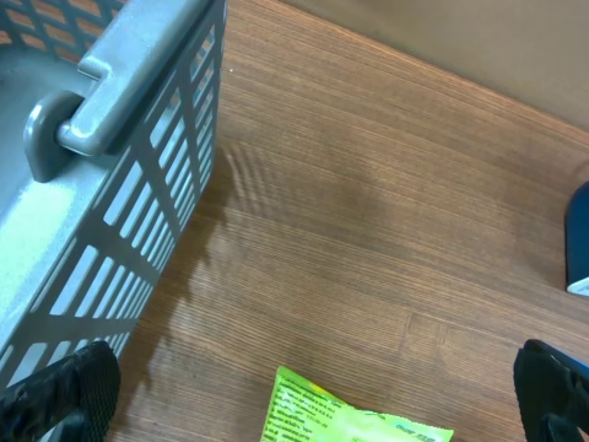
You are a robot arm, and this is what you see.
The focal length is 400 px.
From the fingertips, the distance to the green snack bag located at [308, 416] comes to 0.244 metres.
The gap between the jaw tips and the grey plastic basket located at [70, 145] is about 0.095 metres.
